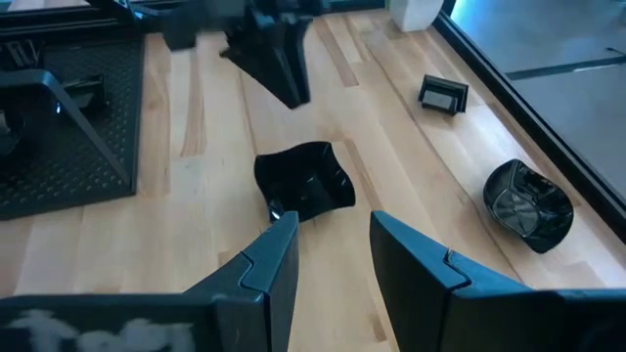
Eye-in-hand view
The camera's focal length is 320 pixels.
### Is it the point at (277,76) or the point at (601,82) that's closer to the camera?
point at (277,76)

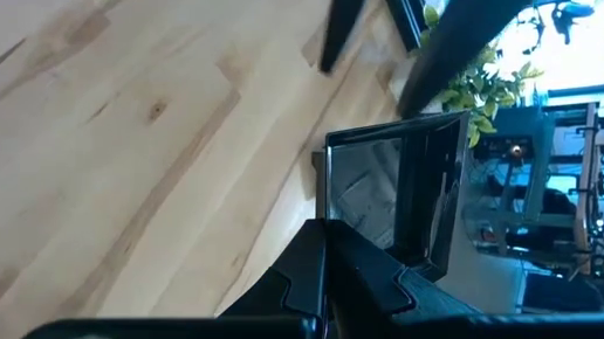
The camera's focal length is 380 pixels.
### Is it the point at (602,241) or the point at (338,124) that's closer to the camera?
point at (338,124)

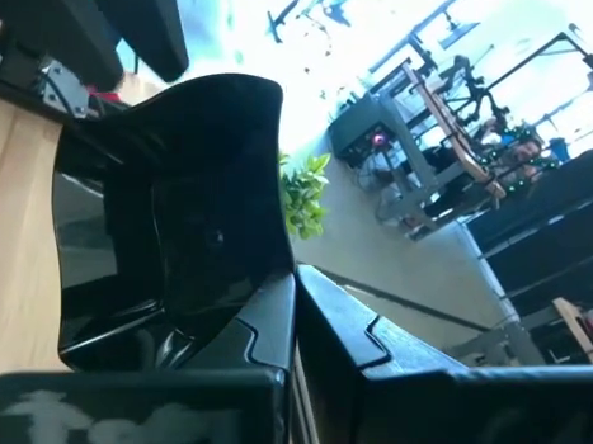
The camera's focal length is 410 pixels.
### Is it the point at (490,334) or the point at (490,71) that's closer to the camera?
point at (490,334)

